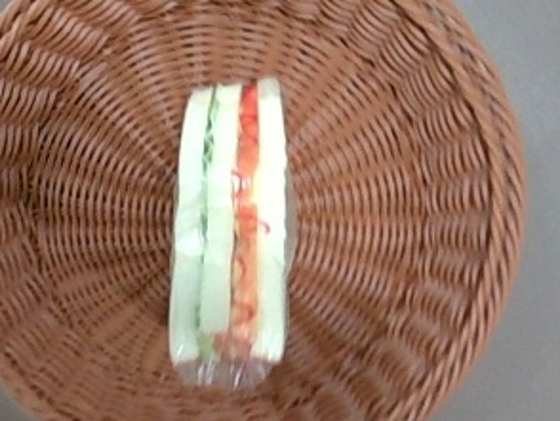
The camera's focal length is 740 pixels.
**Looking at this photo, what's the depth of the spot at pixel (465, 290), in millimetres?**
Approximately 384 mm.

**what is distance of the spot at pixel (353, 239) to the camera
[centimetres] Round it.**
Approximately 41 cm.

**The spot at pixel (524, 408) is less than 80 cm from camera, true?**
Yep.

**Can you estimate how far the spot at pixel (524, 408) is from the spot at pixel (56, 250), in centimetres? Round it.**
Approximately 29 cm.

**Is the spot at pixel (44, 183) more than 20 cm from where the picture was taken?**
Yep.

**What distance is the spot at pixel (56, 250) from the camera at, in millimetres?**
Approximately 414 mm.

